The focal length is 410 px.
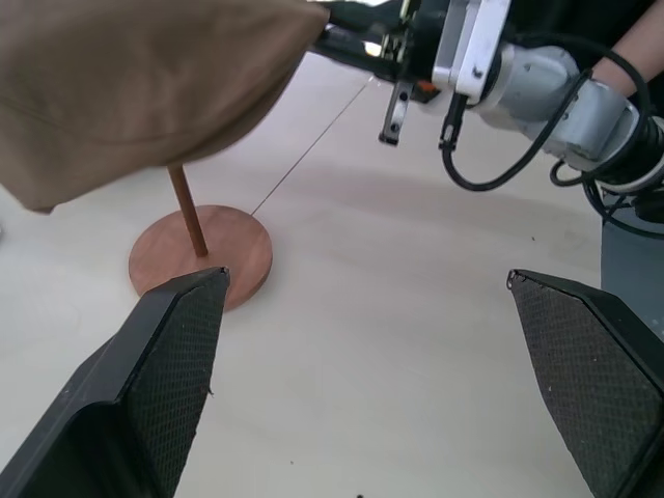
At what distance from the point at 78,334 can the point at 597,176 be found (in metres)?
0.46

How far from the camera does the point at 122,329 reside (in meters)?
0.07

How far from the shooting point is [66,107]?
0.677ft

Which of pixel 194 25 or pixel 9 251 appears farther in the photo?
pixel 9 251

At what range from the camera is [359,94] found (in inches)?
25.59

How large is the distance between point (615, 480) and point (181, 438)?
0.07 m

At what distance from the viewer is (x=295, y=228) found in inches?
18.20

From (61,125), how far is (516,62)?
269 mm

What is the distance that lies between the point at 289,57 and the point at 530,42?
16.4 centimetres

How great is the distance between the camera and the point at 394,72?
277mm

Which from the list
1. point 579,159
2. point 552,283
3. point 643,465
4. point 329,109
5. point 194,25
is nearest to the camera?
point 643,465

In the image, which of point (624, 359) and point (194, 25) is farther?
point (194, 25)

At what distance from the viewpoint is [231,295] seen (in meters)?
0.39

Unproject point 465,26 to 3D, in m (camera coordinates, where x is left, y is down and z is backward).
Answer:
(-0.079, -0.133, -0.237)

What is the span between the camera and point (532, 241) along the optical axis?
47.7 centimetres

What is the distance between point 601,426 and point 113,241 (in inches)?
17.97

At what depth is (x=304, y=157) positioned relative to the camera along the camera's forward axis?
0.54 m

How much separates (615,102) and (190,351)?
33.4 centimetres

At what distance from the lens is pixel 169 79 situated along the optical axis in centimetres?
21.1

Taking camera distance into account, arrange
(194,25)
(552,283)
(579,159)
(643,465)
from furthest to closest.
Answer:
(579,159) → (194,25) → (552,283) → (643,465)

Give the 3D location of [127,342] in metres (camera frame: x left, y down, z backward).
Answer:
(0.033, 0.015, -0.066)

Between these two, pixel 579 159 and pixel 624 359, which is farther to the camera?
pixel 579 159

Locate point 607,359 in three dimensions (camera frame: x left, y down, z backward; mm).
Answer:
(-47, 18, -68)
